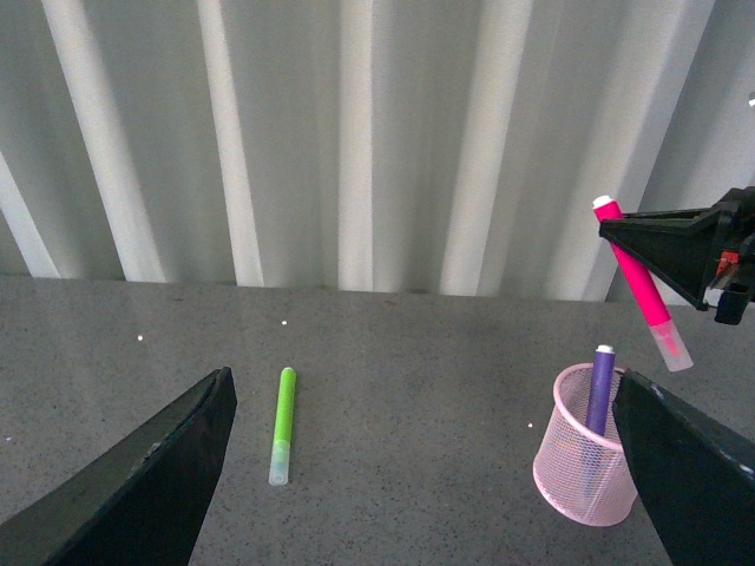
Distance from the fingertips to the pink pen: 246 millimeters.
